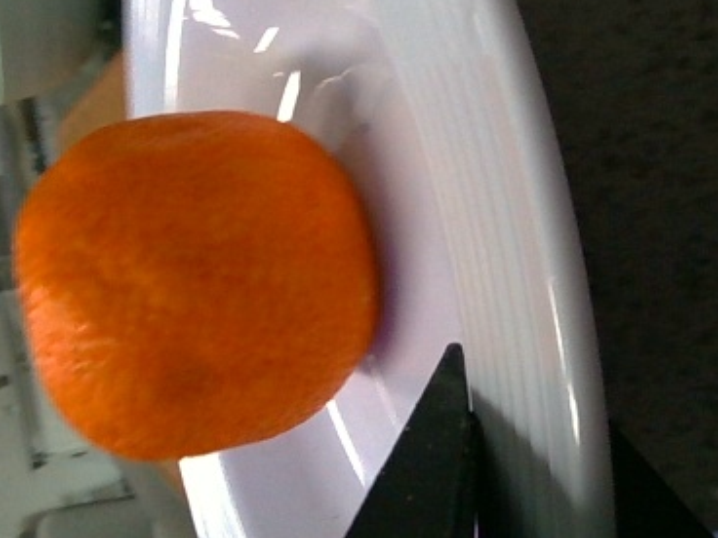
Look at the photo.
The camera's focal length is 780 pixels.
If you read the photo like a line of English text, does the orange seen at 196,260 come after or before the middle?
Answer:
before
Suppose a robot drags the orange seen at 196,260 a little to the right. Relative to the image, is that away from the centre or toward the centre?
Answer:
toward the centre
